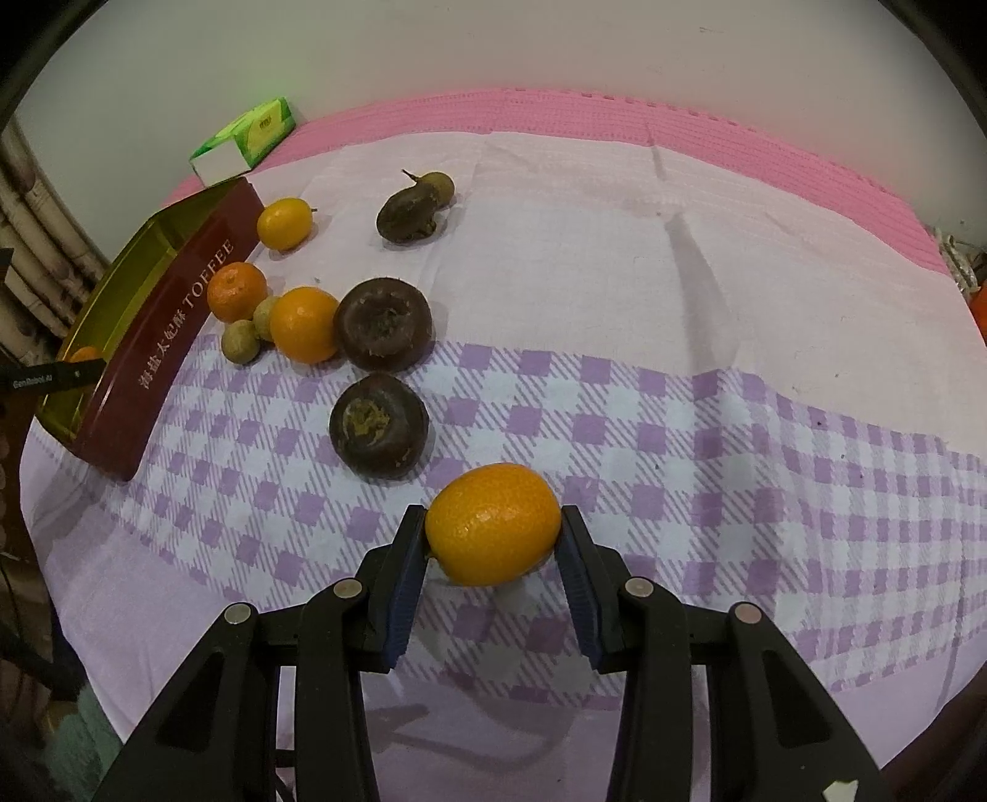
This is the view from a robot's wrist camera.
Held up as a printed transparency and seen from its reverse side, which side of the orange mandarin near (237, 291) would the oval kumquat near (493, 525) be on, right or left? left
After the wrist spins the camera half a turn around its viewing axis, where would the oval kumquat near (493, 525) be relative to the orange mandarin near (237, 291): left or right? left
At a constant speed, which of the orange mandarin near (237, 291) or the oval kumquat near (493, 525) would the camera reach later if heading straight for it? the orange mandarin
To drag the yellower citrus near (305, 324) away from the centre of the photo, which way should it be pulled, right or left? left
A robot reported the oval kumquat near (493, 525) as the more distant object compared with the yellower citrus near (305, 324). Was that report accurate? no
